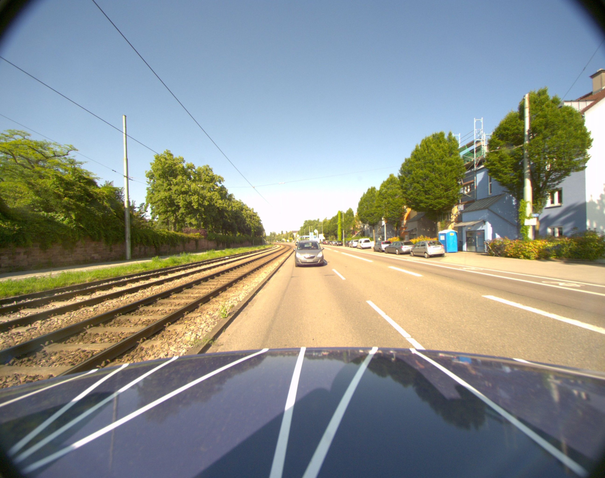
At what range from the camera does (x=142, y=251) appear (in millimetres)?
19471

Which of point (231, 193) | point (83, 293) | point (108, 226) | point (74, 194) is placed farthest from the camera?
point (231, 193)

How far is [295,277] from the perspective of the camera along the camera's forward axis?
386 inches

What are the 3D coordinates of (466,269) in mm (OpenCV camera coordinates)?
(9245, 1583, 12026)

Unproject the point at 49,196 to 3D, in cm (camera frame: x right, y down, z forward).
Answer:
(-1491, -264, 1247)

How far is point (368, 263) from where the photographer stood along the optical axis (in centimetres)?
1416

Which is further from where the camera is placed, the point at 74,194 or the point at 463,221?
the point at 463,221

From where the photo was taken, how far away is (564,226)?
48.7 feet

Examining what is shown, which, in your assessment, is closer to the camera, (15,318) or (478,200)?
(15,318)

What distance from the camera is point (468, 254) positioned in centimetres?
1952

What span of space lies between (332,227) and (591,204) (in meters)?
63.9

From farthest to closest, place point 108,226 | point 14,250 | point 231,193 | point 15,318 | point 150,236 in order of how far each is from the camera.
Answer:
point 231,193 > point 150,236 > point 108,226 > point 14,250 > point 15,318

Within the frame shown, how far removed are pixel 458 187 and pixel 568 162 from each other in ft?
36.9

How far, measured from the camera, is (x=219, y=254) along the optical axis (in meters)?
23.6

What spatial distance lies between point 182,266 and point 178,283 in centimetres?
596

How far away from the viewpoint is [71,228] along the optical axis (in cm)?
1294

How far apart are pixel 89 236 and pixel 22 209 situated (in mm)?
3039

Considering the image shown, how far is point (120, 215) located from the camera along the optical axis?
55.0 feet

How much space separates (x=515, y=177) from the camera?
47.3ft

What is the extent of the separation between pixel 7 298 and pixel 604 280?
20.3m

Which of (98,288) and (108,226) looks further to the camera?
(108,226)

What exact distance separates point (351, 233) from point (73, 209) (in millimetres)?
63778

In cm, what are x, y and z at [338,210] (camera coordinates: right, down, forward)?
(1226, -1081, 7428)
